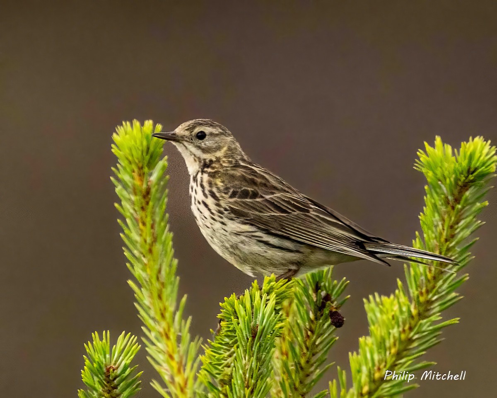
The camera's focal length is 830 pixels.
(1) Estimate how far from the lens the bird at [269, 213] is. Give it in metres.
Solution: Roughly 0.369 metres.
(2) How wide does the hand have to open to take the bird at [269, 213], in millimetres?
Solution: Looks like 43 millimetres.
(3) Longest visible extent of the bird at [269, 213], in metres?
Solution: About 0.143 metres.
